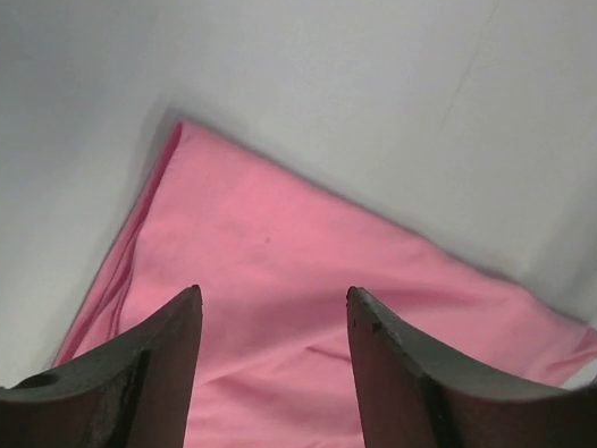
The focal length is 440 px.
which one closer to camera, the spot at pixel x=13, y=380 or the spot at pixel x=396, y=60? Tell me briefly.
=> The spot at pixel x=13, y=380, it seems.
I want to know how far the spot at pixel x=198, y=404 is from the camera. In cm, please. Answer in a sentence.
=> I'd estimate 25.8 cm.
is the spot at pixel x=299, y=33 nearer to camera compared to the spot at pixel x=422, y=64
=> yes
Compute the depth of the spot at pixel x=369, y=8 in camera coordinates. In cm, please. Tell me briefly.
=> 23.4 cm or so.
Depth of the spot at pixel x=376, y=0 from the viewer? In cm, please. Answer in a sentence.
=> That's 23.5 cm.
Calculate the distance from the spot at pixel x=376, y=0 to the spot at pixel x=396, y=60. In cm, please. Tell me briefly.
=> Best guess: 3.5 cm.
